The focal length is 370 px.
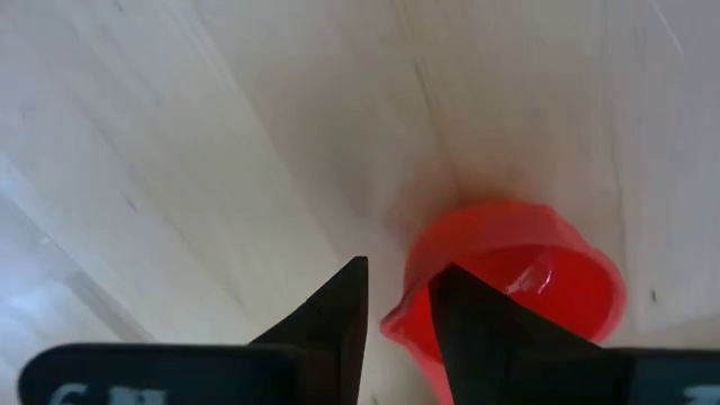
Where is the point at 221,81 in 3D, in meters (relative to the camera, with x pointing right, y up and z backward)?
(-0.038, 0.034, -0.098)

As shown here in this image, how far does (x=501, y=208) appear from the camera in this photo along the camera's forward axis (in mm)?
106

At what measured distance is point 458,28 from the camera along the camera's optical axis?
89 mm

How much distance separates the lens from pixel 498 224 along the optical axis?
0.329 ft

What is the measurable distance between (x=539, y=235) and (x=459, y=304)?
0.108 ft

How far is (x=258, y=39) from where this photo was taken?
0.09 meters

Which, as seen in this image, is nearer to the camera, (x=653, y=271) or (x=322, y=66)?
(x=322, y=66)

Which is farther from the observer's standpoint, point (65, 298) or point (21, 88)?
point (65, 298)

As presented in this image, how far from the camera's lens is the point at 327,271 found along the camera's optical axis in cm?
12.6

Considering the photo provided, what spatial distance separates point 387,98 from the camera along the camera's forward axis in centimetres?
9.8

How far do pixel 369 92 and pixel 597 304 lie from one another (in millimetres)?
89

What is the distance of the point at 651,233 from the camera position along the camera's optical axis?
0.11m

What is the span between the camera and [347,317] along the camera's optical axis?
6.7cm

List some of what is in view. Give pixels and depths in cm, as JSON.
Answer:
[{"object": "cup", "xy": [516, 276], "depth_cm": 11.5}]

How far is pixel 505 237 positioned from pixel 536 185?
2.4cm

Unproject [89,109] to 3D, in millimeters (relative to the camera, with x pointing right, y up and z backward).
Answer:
(-79, 28, -103)

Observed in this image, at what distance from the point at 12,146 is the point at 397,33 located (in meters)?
0.12
